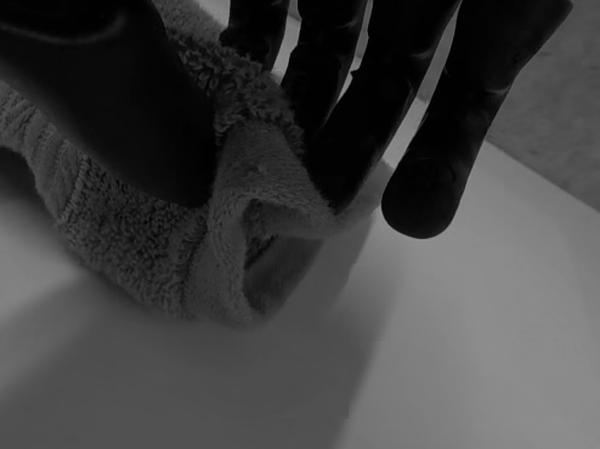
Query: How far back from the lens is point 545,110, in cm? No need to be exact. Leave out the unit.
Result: 59
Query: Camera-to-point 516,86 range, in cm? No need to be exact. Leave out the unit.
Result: 58
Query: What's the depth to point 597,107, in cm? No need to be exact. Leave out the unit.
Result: 57
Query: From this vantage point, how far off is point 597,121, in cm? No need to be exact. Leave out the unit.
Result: 57
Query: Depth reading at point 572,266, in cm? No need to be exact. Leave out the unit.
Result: 43
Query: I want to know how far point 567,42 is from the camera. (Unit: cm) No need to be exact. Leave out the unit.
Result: 55
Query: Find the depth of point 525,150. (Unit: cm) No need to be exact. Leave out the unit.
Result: 61
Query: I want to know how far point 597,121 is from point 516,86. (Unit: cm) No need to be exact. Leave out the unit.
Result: 10
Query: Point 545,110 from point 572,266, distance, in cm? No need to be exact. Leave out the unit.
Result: 23
